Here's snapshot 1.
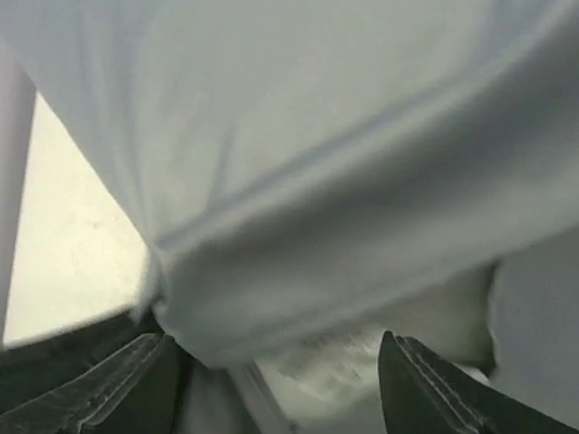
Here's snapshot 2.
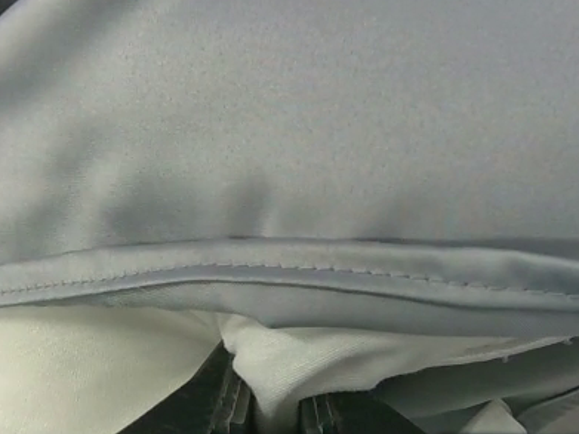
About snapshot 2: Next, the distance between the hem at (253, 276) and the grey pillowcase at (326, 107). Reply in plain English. As the crow flies, the hem at (253, 276) to the grey pillowcase at (326, 107) is 1.4 in.
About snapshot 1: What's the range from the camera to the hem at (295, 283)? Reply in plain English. Relative to the camera, the hem at (295, 283) sits at a depth of 7.5 in.
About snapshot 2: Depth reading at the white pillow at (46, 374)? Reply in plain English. Seen from the camera, the white pillow at (46, 374) lies at a depth of 5.6 in.
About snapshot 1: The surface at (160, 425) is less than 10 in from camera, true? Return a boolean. true
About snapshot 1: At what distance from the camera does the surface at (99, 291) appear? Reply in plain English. From the lens, the surface at (99, 291) is about 24.1 in away.
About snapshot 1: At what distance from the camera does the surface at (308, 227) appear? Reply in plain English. From where the picture was taken, the surface at (308, 227) is about 7.3 in away.
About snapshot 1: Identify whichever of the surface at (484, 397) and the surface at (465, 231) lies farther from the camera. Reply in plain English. From the camera's viewpoint, the farther of the surface at (484, 397) and the surface at (465, 231) is the surface at (465, 231).
